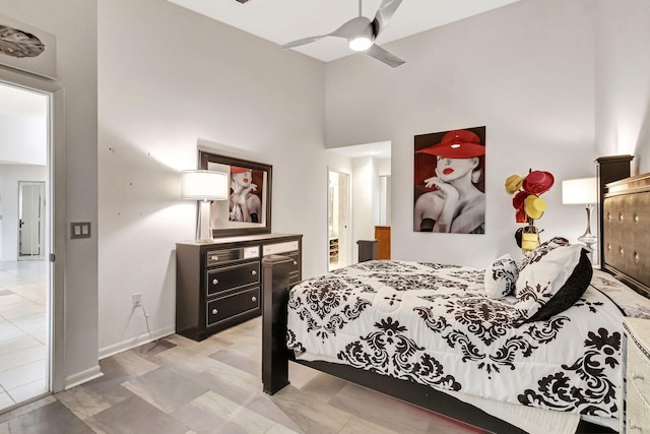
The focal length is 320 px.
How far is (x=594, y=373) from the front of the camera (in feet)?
4.32

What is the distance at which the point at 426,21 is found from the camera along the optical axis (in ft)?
13.3

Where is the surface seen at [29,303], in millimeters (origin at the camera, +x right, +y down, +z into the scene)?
(-3802, 1112, 4121)

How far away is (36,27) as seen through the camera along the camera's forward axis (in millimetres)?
2068

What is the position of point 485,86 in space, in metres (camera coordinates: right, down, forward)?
(1.97, -1.59, 3.92)

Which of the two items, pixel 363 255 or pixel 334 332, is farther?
pixel 363 255

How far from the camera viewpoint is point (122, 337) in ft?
9.52

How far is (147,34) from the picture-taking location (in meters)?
3.06

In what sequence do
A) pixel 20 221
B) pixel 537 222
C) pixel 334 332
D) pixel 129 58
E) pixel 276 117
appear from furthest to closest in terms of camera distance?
pixel 20 221 > pixel 276 117 > pixel 537 222 > pixel 129 58 > pixel 334 332

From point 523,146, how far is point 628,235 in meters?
2.14

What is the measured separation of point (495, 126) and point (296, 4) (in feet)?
8.93

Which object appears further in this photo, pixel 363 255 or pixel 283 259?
pixel 363 255

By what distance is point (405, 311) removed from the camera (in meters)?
1.74

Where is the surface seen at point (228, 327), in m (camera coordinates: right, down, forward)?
(-1.01, 1.16, 3.34)

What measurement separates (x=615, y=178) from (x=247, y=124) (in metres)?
3.67

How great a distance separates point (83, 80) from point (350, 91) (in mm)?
3636

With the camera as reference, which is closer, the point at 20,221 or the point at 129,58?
the point at 129,58

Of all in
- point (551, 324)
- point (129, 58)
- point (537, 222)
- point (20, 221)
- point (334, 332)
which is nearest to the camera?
point (551, 324)

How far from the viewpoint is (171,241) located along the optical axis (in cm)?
327

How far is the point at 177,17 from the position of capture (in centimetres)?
331

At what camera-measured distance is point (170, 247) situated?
3.26m

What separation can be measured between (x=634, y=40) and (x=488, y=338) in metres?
2.32

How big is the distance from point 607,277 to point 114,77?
3982 mm
